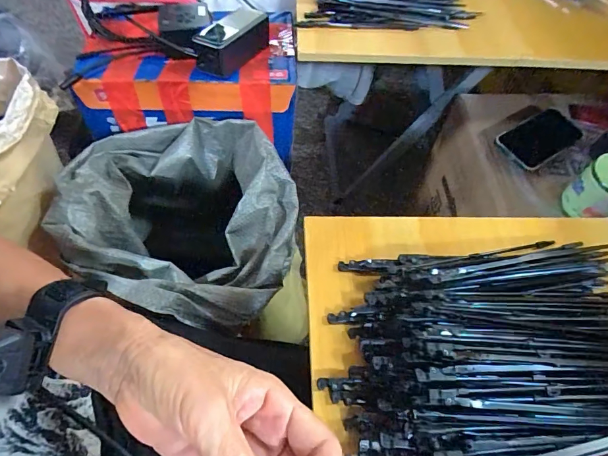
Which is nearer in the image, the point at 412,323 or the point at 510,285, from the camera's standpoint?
the point at 412,323

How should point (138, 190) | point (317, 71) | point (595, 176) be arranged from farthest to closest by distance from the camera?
1. point (317, 71)
2. point (138, 190)
3. point (595, 176)

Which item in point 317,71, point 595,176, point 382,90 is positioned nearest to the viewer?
point 595,176

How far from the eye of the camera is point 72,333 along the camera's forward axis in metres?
0.234

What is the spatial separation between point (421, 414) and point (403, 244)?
15.6cm

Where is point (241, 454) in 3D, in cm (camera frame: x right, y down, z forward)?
(-2.9, 10.3, 17.1)

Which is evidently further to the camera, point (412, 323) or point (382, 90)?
point (382, 90)

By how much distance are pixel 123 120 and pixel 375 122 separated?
0.785m

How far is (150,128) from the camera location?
1.922ft

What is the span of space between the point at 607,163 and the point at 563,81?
0.256 m

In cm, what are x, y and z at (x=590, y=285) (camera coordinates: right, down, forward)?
(23.6, 4.7, 32.8)

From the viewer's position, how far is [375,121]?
46.46 inches

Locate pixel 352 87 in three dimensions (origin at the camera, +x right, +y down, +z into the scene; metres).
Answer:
(0.130, -0.376, 1.059)

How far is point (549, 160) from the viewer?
62.2cm

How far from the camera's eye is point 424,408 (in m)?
0.239

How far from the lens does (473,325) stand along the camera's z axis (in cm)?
27.7

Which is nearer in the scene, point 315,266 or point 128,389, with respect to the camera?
point 128,389

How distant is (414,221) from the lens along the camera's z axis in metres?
0.374

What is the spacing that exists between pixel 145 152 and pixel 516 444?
564mm

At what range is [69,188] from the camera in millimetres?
492

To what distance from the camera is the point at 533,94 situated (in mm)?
733

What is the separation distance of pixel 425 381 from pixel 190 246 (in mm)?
603

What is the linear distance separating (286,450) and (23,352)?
15.5 cm
